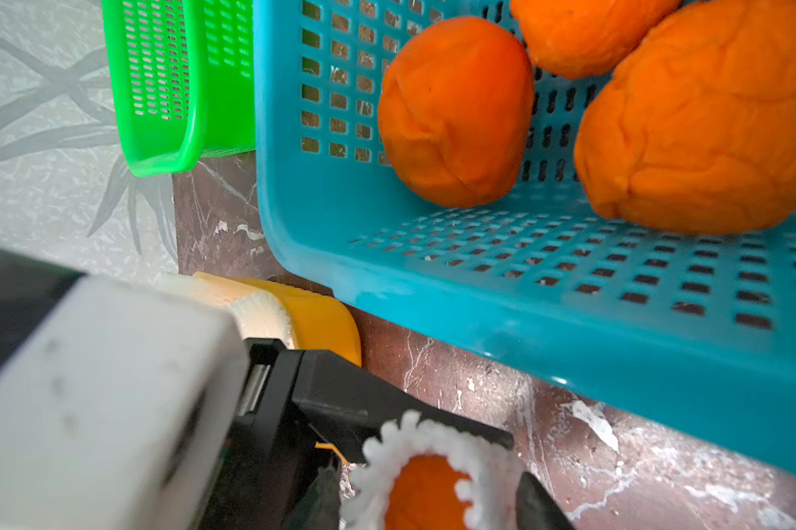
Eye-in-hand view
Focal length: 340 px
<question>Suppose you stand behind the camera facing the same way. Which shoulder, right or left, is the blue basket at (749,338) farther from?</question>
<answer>Left</answer>
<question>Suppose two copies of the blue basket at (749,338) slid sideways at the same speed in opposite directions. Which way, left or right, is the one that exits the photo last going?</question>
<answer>Left</answer>
